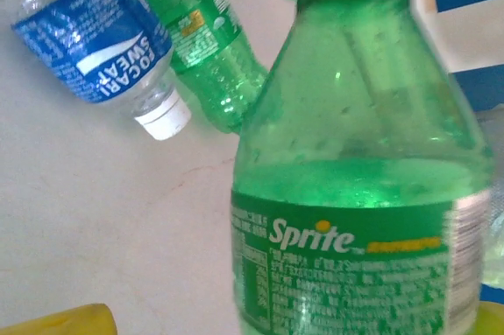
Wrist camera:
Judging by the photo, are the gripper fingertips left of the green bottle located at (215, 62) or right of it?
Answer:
Right
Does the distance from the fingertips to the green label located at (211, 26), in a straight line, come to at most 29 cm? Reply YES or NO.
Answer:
YES
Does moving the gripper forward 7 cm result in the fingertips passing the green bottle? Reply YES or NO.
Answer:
NO
